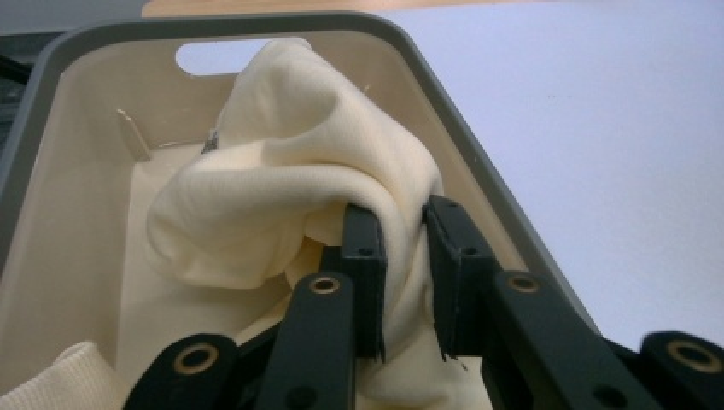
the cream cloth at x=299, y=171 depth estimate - 10.9 cm
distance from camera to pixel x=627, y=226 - 27.2 cm
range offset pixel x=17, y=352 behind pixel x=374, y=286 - 3.5 cm
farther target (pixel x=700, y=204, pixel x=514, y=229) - pixel x=700, y=204
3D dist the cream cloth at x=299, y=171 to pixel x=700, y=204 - 34.0 cm
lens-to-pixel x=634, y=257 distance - 25.6 cm
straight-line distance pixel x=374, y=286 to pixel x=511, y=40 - 42.4 cm
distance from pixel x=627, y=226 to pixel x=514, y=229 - 17.7 cm
